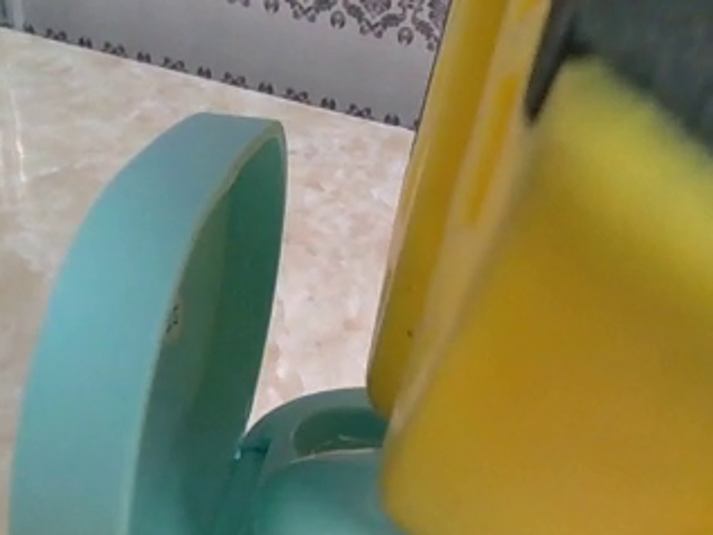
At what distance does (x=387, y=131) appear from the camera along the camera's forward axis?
70.0 cm

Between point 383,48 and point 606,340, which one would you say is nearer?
point 606,340

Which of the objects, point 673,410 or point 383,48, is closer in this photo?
point 673,410

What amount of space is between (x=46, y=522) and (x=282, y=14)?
0.746m

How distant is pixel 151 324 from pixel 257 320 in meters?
0.044

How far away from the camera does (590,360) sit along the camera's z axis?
45 millimetres

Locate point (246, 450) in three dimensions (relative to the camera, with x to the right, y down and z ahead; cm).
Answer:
(-1.2, 2.1, 9.9)

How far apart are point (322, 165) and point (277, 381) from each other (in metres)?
0.229

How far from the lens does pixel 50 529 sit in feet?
0.207

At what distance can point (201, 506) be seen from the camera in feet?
0.292

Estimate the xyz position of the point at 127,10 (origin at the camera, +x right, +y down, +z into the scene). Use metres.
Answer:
(-0.205, -0.229, 0.814)

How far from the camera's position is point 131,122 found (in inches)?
26.21

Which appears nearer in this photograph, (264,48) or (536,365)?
(536,365)

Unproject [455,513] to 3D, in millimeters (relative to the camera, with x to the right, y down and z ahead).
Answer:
(7, 17, 59)

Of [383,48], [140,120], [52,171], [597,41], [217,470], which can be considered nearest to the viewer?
[597,41]

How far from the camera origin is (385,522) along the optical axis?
2.92 inches

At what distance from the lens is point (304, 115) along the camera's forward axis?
2.314 ft

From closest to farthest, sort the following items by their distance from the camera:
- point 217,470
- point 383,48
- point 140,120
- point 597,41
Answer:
1. point 597,41
2. point 217,470
3. point 140,120
4. point 383,48

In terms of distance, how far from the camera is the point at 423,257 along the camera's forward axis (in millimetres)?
96

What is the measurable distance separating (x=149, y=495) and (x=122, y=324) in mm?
24

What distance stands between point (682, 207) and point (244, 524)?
0.203 feet

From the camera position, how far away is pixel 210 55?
81.3cm
